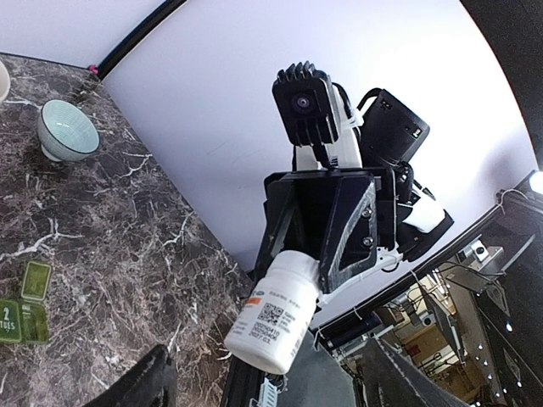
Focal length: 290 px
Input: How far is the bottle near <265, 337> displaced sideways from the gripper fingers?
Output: Roughly 2 millimetres left.
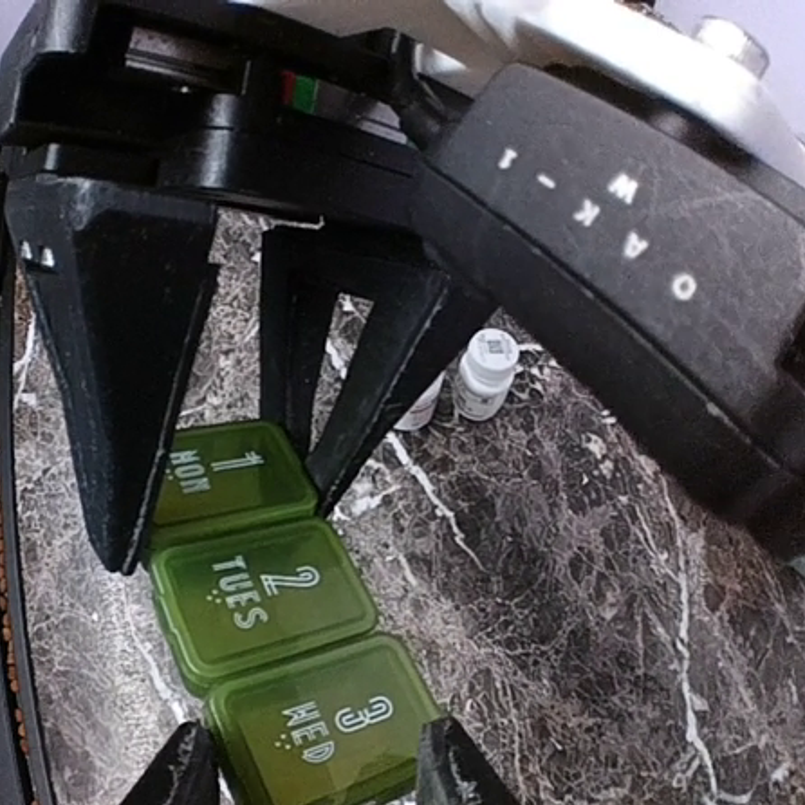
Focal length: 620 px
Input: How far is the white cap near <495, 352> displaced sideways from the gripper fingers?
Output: Roughly 88 millimetres right.
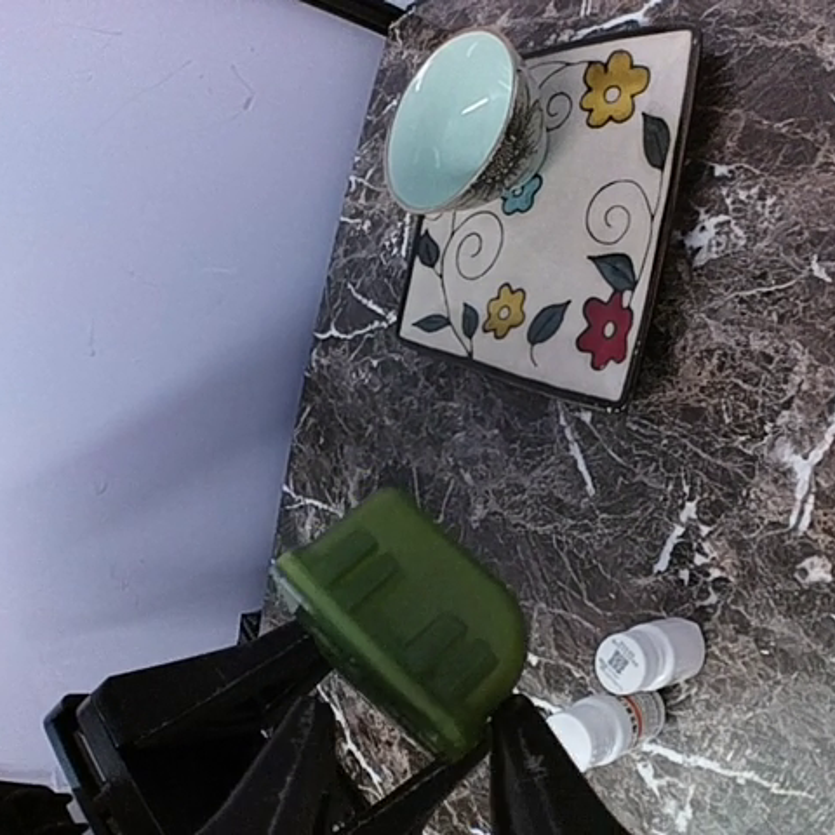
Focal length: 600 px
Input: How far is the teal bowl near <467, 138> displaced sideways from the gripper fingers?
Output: Roughly 34 millimetres right.
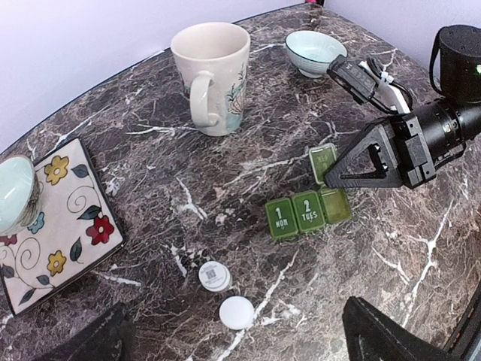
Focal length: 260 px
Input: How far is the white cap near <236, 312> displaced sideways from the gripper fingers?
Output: Roughly 1 millimetre left.
